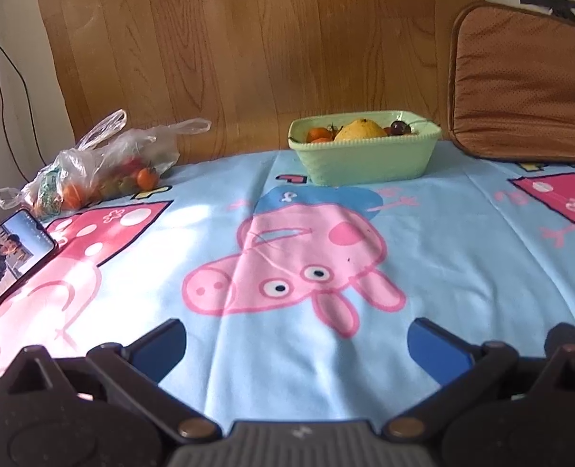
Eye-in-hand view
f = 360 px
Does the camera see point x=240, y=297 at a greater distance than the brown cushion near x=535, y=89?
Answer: No
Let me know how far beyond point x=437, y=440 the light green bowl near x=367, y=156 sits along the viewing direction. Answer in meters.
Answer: 0.294 m
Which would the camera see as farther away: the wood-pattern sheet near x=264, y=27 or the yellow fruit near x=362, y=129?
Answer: The wood-pattern sheet
